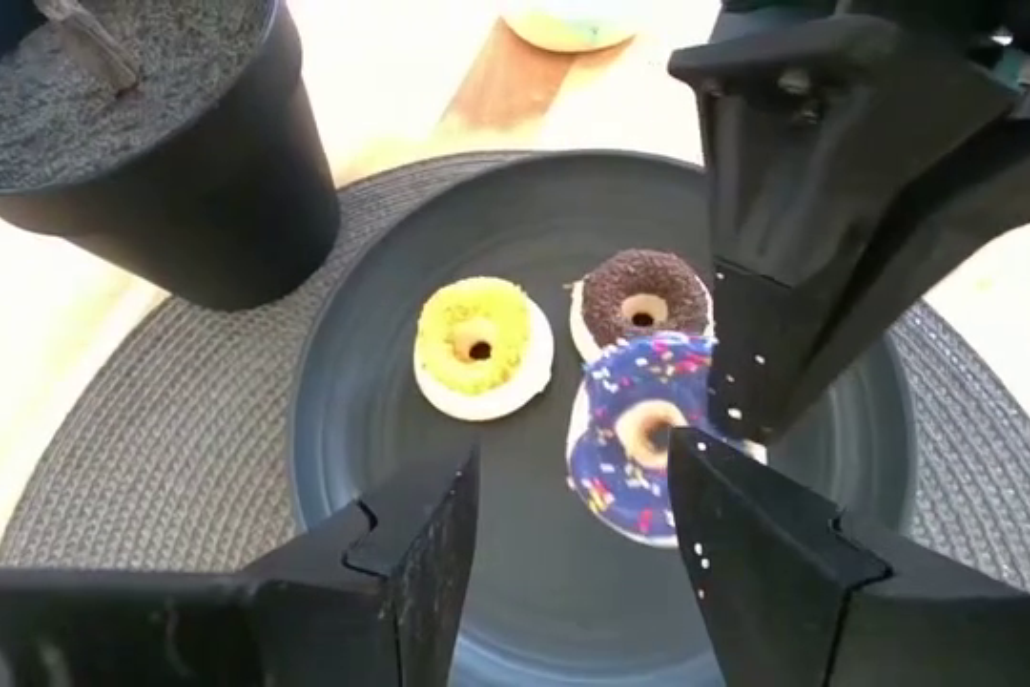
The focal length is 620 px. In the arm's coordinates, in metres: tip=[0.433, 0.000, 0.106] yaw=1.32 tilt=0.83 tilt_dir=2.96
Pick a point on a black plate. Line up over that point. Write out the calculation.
Black plate: at (582, 617)
Where the gripper would land: (561, 551)
Offset right in the picture ≈ 0.006 m
Offset up in the picture ≈ -0.019 m
Picture right, in the arm's axes = (cos(yaw), sin(yaw)) = (cos(1.32), sin(1.32)) = (0.248, 0.969)
Picture up, in the arm's axes = (-sin(yaw), cos(yaw)) = (-0.969, 0.248)
Move = offset right · picture right + offset up · picture up = 0.006 · (0.248, 0.969) + (-0.019) · (-0.969, 0.248) = (0.020, 0.001) m
New position = tip + move = (0.433, 0.000) + (0.020, 0.001) = (0.453, 0.001) m
Distance to move = √(0.020² + 0.001²) = 0.02002 m
Already lined up (within 0.02 m)? 0.02002 ≥ 0.02, so no
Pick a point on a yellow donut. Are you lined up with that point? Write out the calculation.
Yellow donut: at (485, 342)
Where the gripper would land: (561, 551)
Offset right in the picture ≈ -0.024 m
Offset up in the picture ≈ 0.069 m
Picture right, in the arm's axes = (cos(yaw), sin(yaw)) = (cos(1.32), sin(1.32)) = (0.248, 0.969)
Picture up, in the arm's axes = (-sin(yaw), cos(yaw)) = (-0.969, 0.248)
Move = offset right · picture right + offset up · picture up = -0.024 · (0.248, 0.969) + 0.069 · (-0.969, 0.248) = (-0.073, -0.006) m
New position = tip + move = (0.433, 0.000) + (-0.073, -0.006) = (0.360, -0.006) m
Distance to move = √((-0.073)² + (-0.006)²) = 0.073 m
Lined up (within 0.02 m)? 0.073 ≥ 0.02, so no
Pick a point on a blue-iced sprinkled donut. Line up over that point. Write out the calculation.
Blue-iced sprinkled donut: at (641, 397)
Where the gripper would land: (561, 551)
Offset right in the picture ≈ 0.021 m
Offset up in the picture ≈ 0.024 m
Picture right, in the arm's axes = (cos(yaw), sin(yaw)) = (cos(1.32), sin(1.32)) = (0.248, 0.969)
Picture up, in the arm's axes = (-sin(yaw), cos(yaw)) = (-0.969, 0.248)
Move = offset right · picture right + offset up · picture up = 0.021 · (0.248, 0.969) + 0.024 · (-0.969, 0.248) = (-0.018, 0.026) m
New position = tip + move = (0.433, 0.000) + (-0.018, 0.026) = (0.415, 0.026) m
Distance to move = √((-0.018)² + 0.026²) = 0.032 m
Already lined up (within 0.02 m)? 0.032 ≥ 0.02, so no
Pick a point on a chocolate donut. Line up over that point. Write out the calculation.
Chocolate donut: at (645, 296)
Where the gripper would land: (561, 551)
Offset right in the picture ≈ 0.033 m
Offset up in the picture ≈ 0.083 m
Picture right, in the arm's axes = (cos(yaw), sin(yaw)) = (cos(1.32), sin(1.32)) = (0.248, 0.969)
Picture up, in the arm's axes = (-sin(yaw), cos(yaw)) = (-0.969, 0.248)
Move = offset right · picture right + offset up · picture up = 0.033 · (0.248, 0.969) + 0.083 · (-0.969, 0.248) = (-0.072, 0.053) m
New position = tip + move = (0.433, 0.000) + (-0.072, 0.053) = (0.361, 0.053) m
Distance to move = √((-0.072)² + 0.053²) = 0.089 m
Already lined up (within 0.02 m)? 0.089 ≥ 0.02, so no
